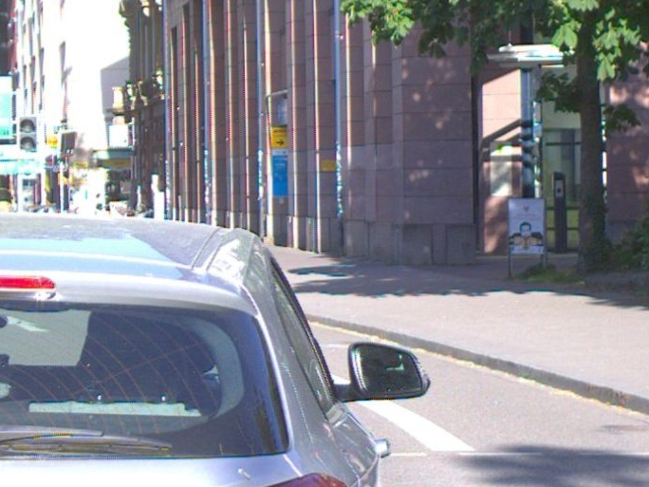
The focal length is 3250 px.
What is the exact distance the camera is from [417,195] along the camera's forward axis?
62762mm

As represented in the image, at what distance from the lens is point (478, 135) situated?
5900 centimetres

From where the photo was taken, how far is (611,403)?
23726mm

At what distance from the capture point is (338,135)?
75.9m

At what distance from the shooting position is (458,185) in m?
59.0

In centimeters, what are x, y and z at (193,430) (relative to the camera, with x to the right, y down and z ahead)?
(-25, 36, 628)

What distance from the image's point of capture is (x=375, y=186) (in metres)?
66.8

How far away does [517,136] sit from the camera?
66698 mm

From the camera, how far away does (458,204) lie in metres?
59.1

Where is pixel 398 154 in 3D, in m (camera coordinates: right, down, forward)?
(1.43, -1.72, 63.49)

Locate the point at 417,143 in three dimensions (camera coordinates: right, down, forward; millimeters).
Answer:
(1776, -1911, 62743)

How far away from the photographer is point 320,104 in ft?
249

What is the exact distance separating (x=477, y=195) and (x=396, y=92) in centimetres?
494
